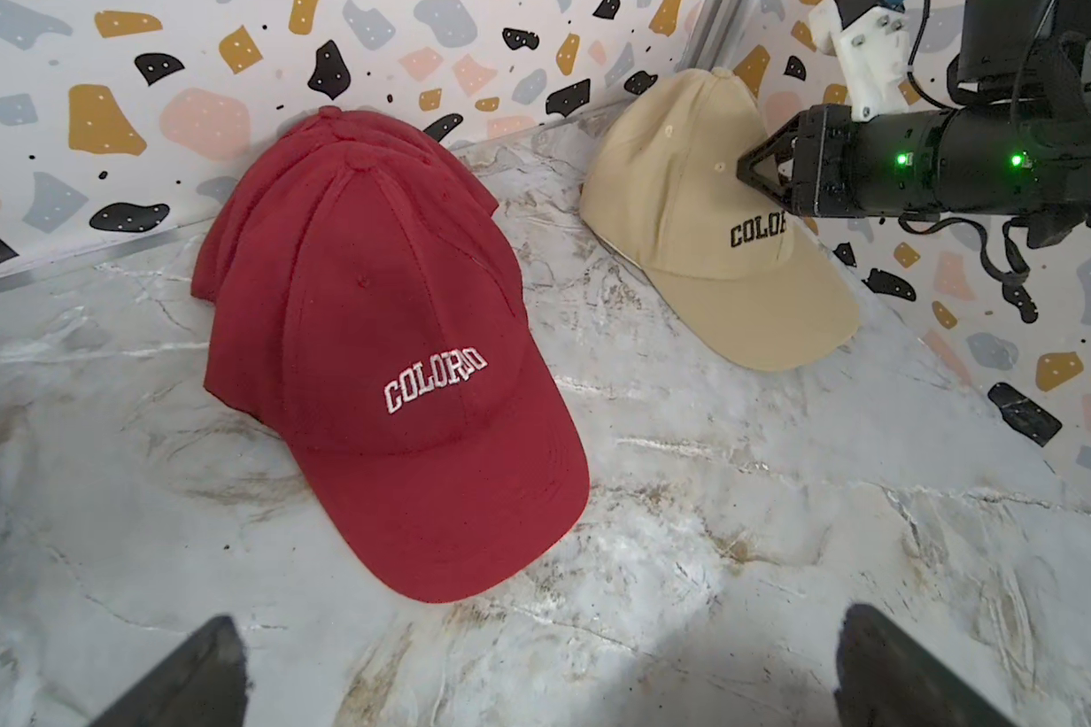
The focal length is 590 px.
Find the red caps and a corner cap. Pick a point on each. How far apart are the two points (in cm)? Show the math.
Red caps: pixel (378, 339), depth ≈ 31.8 cm
Corner cap: pixel (690, 193), depth ≈ 46.5 cm
Gap across the image ≈ 22.8 cm
Depth gap = 46.5 - 31.8 = 14.7 cm
Distance = sqrt(gap across the image^2 + depth gap^2) = sqrt(22.8^2 + 14.7^2) = 27.1 cm
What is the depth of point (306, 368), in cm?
31.3
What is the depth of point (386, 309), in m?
0.32
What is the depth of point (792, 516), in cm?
39.2
